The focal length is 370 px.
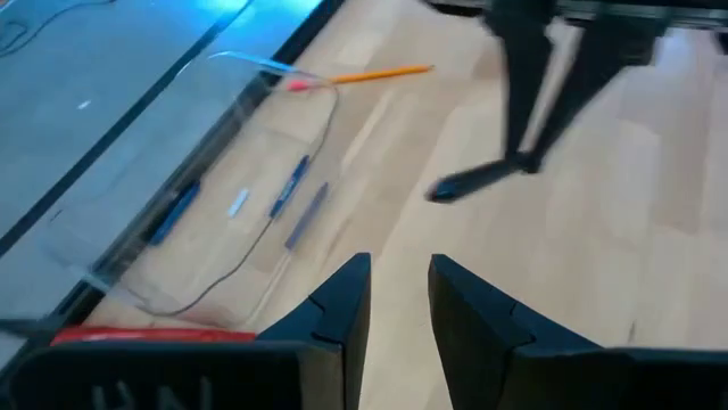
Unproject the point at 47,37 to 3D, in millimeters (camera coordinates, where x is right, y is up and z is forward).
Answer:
(-1842, 985, 2100)

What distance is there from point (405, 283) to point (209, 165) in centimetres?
27.9

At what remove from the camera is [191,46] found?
1967 mm

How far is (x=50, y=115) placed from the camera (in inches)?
69.99

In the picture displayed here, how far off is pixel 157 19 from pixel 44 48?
0.631m

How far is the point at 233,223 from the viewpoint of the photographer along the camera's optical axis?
41.1 cm

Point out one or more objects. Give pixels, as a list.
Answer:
- clear bin (245, 108)

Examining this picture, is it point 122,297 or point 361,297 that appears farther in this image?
point 122,297

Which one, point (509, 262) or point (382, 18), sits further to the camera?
point (382, 18)

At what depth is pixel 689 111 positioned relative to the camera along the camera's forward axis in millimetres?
440

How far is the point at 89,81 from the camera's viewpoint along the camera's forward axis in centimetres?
189.0

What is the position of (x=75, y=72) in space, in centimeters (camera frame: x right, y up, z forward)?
(-154.9, 72.2, 193.4)

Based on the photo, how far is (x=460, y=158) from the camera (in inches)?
16.96

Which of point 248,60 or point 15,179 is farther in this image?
point 15,179

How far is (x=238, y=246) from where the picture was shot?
0.397 m

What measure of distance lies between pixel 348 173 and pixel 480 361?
0.373 m

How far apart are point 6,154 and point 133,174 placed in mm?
1865

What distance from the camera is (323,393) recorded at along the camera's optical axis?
1.83 inches
